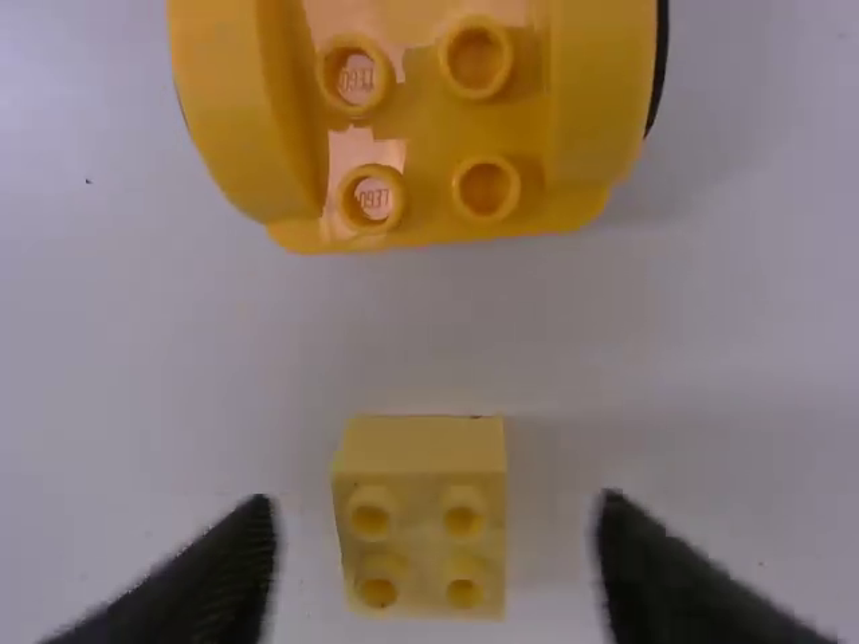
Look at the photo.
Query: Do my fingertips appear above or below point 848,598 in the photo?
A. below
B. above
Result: B.
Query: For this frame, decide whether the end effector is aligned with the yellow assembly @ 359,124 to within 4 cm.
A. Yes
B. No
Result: B.
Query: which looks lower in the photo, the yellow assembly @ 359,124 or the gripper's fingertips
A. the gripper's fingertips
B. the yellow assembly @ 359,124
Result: A.
